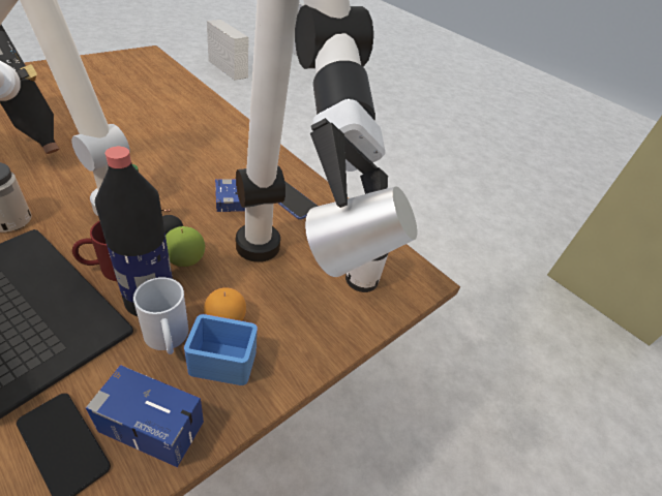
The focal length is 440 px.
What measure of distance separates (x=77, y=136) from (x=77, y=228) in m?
0.20

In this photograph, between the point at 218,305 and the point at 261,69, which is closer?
the point at 261,69

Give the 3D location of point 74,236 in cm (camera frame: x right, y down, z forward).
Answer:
(-52.2, -2.4, 88.1)

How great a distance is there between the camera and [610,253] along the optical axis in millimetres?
1894

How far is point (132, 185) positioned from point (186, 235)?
0.23 metres

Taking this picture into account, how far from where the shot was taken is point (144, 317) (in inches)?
26.32

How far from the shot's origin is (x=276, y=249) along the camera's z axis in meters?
0.91

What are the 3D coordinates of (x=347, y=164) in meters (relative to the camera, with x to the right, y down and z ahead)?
(0.019, -0.096, 0.502)

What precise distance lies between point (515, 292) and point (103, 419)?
73.87 inches

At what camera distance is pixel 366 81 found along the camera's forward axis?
1.629ft

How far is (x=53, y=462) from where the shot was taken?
57.6 centimetres

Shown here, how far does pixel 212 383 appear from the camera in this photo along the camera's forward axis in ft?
2.29

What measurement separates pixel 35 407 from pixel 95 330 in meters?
0.14

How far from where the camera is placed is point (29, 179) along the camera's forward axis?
984 mm

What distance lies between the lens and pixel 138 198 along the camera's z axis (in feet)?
2.01

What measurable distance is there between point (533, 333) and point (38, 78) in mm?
2052

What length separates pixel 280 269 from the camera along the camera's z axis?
0.90 metres

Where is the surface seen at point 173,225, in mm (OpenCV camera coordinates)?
(-317, -45, 872)

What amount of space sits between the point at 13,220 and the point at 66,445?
490mm
